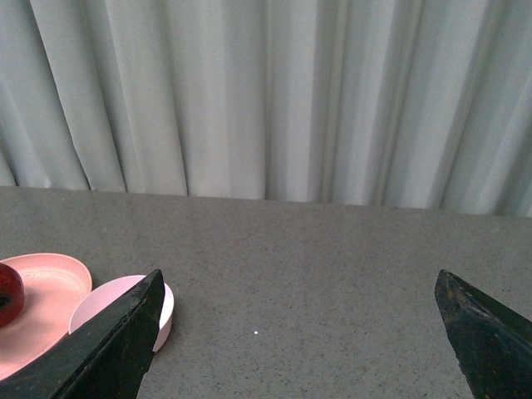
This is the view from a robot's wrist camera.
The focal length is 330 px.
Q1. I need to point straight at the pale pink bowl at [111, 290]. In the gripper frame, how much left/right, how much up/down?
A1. left: 21.7 cm, down: 25.3 cm

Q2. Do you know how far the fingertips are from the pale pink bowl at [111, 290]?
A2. ~41.5 cm

